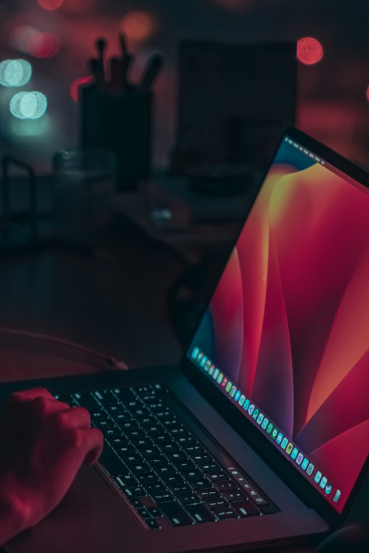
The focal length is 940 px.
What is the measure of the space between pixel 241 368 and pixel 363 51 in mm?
1084

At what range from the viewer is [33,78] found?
2.27 metres

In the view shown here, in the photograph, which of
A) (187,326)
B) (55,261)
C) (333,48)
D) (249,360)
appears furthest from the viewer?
(333,48)

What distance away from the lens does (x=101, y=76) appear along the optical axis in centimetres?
180

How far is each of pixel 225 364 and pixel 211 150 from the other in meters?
0.85

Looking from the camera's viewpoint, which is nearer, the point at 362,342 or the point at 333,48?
the point at 362,342

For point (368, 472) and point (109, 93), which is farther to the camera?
point (109, 93)

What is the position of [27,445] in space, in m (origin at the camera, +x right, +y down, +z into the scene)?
(-0.13, 0.14, 0.79)

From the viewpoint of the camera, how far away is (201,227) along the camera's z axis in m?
1.56

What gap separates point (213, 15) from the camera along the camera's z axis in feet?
7.35

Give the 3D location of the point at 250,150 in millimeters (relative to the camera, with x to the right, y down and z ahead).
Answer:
(120, -230, 1734)

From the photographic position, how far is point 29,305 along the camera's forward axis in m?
1.31

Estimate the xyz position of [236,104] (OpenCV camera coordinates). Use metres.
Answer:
(0.10, -0.32, 1.77)

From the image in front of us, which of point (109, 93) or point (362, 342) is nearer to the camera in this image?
point (362, 342)

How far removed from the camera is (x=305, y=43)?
1.97 meters

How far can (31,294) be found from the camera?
1.36 metres

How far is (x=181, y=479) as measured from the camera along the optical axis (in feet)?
2.72

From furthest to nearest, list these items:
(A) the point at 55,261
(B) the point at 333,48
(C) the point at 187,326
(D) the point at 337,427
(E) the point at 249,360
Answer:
(B) the point at 333,48, (A) the point at 55,261, (C) the point at 187,326, (E) the point at 249,360, (D) the point at 337,427

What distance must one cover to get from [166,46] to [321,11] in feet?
1.51

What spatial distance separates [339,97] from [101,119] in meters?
0.50

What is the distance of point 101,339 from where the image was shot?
47.4 inches

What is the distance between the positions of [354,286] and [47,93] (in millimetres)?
1575

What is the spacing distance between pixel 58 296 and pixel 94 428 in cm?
51
